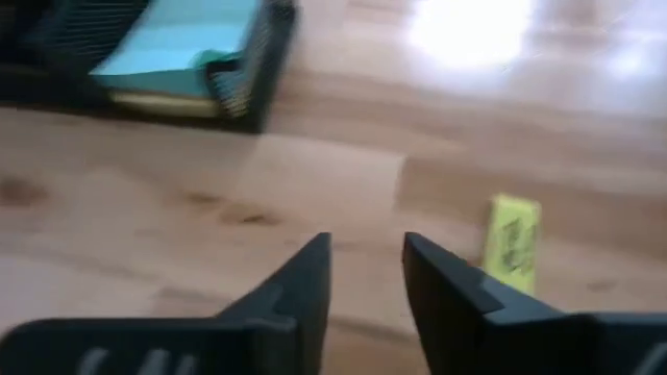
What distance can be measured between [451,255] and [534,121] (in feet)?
0.476

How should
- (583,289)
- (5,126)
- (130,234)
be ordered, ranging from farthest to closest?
(5,126) → (130,234) → (583,289)

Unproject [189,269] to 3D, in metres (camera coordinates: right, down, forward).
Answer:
(-0.072, 0.039, 0.161)

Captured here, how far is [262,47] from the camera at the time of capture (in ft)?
0.667

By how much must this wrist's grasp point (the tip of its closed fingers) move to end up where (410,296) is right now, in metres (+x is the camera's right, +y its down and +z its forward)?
(0.010, 0.013, -0.011)

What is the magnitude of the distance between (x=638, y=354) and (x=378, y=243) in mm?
128

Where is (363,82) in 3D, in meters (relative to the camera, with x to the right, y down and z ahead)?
(0.015, -0.066, 0.211)

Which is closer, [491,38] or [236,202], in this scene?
[236,202]

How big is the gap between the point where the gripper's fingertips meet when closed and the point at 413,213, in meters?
0.066

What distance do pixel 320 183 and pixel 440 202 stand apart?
63mm

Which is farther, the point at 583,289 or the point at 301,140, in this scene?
the point at 301,140

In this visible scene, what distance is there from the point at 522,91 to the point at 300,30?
15.1cm

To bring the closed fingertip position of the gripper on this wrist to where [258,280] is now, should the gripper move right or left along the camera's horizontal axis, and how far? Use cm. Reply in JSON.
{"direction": "left", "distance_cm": 4.8}

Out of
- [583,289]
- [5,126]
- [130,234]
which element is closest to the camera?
[583,289]

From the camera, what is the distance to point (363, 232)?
0.546 ft

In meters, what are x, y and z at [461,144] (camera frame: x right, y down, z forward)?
(0.068, -0.024, 0.187)

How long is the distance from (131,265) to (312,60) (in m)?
0.158

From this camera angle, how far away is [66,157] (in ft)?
0.638

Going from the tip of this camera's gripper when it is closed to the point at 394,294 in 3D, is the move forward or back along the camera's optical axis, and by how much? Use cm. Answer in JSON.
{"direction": "forward", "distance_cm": 4.3}

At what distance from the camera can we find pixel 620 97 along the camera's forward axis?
0.648 feet

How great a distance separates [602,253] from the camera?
15.7cm

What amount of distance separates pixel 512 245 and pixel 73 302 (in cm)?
20.9

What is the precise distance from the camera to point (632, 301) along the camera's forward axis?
147 millimetres

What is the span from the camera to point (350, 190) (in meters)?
0.177

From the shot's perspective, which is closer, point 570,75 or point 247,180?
point 247,180

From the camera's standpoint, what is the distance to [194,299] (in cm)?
15.5

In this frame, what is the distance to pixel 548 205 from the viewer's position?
16.9 centimetres
